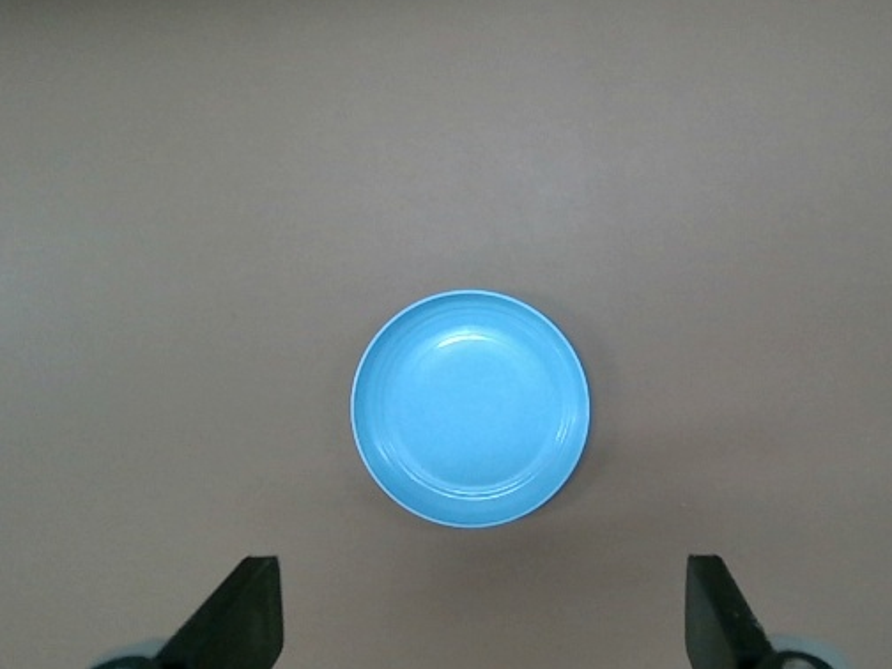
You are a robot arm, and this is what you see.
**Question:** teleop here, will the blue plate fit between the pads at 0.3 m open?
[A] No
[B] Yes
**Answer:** [B] Yes

